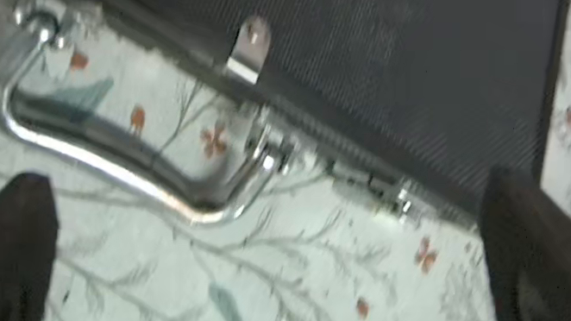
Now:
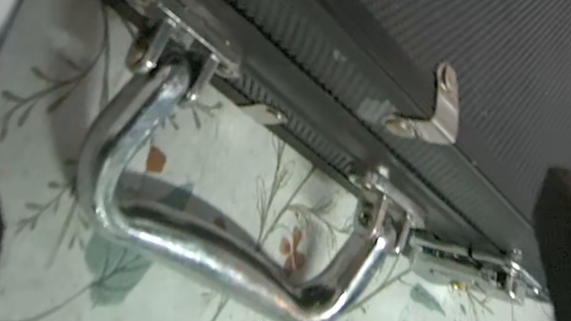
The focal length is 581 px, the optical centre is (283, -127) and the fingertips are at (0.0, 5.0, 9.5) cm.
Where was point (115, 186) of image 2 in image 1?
[7, 104]
